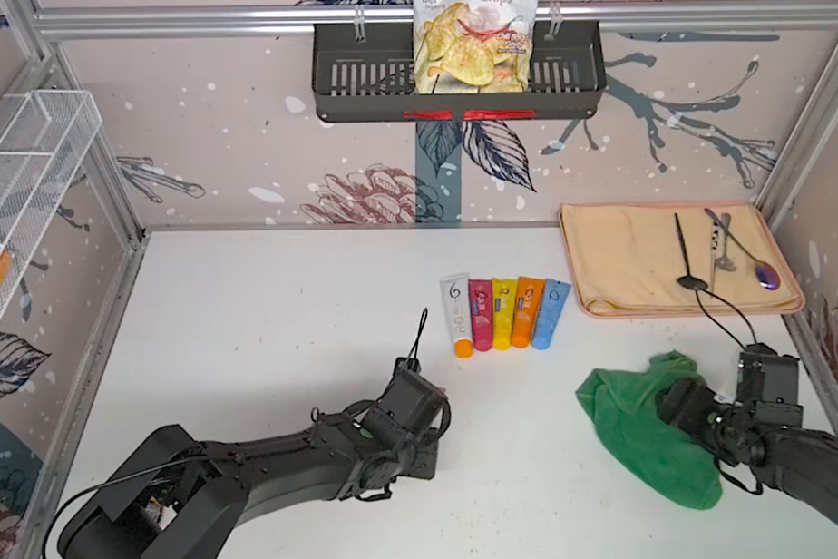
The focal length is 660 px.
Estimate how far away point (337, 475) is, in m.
0.61
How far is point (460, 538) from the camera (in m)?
0.87
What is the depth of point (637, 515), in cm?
89.4
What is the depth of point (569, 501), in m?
0.90
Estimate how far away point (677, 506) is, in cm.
88.8
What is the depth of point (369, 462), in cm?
64.9
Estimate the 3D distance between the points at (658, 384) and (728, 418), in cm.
17.9
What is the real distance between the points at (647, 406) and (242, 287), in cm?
68.5
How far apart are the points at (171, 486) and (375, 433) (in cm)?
25.5
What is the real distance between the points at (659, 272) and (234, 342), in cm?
73.2
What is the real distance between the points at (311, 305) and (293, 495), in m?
0.57
